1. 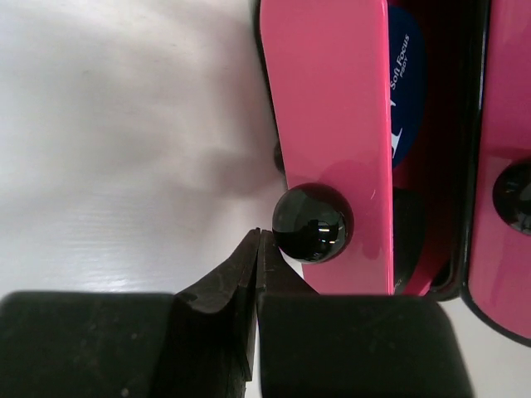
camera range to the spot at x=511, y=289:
16 cm.
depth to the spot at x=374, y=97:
11 cm.
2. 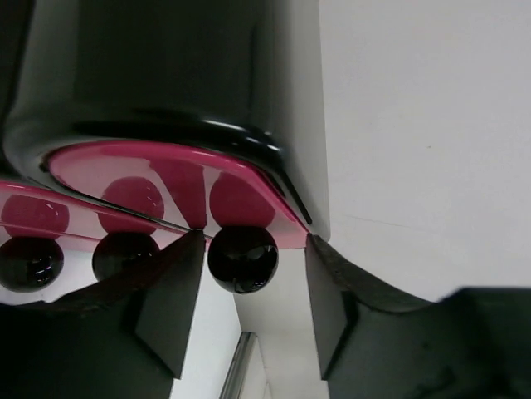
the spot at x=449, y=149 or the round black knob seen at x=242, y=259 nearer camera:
The round black knob seen at x=242, y=259.
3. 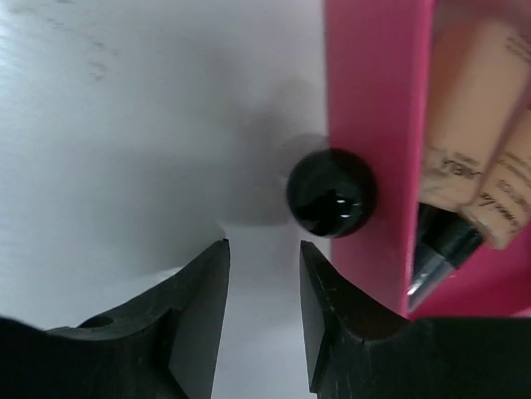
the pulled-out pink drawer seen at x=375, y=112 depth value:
12 cm.
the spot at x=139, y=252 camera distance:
13 cm.
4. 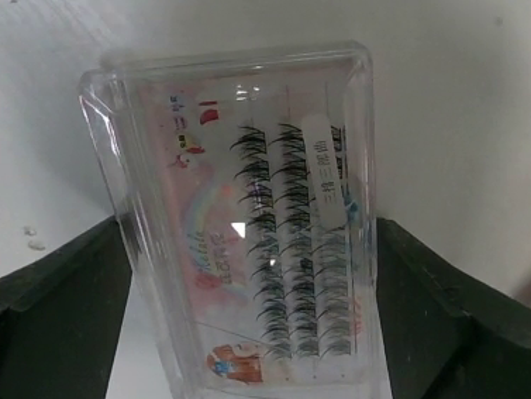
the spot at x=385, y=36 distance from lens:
12 cm.
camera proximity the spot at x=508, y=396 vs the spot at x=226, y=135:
The spot at x=508, y=396.
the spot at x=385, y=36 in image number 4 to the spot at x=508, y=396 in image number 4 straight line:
8 cm.
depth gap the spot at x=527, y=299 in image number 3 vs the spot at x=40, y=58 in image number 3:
9 cm.
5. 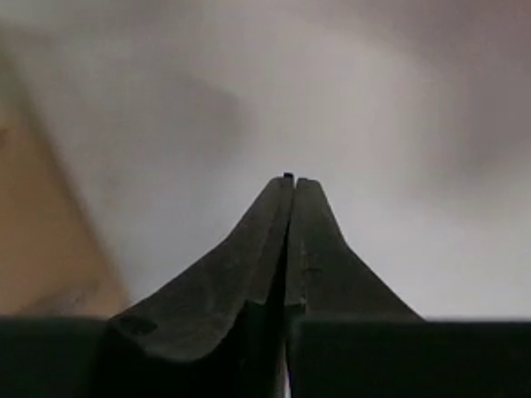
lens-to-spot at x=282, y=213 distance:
12 cm.
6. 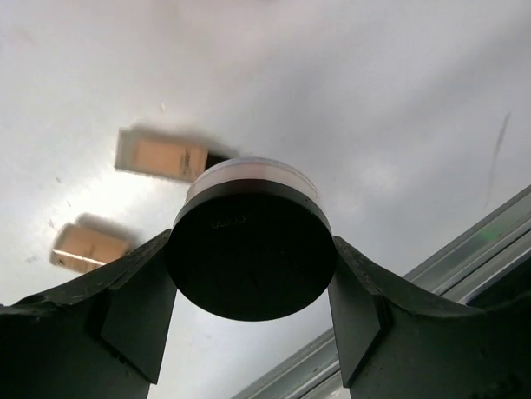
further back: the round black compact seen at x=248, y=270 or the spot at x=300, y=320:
The spot at x=300, y=320.
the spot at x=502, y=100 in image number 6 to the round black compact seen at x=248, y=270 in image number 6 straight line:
35 cm.
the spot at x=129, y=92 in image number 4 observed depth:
12 cm.
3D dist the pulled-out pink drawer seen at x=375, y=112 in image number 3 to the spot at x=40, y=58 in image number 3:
9 cm.
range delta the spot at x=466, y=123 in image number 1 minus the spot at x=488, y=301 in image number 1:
-3 cm.
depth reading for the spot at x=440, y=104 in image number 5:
23 cm.
